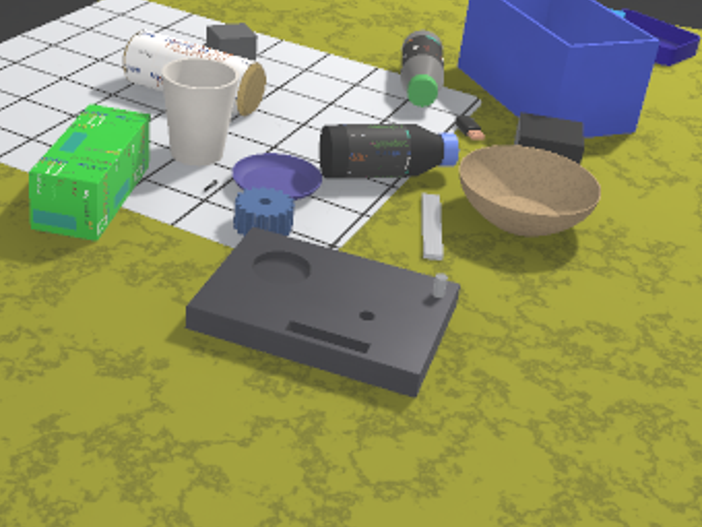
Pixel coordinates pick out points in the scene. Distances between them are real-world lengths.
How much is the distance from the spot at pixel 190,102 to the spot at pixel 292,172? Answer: Approximately 10.9 cm.
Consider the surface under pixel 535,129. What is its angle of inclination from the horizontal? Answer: Approximately 2 degrees.
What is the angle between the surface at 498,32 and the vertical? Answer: Approximately 0 degrees.
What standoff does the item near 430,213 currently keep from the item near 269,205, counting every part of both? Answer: Approximately 10.6 cm.
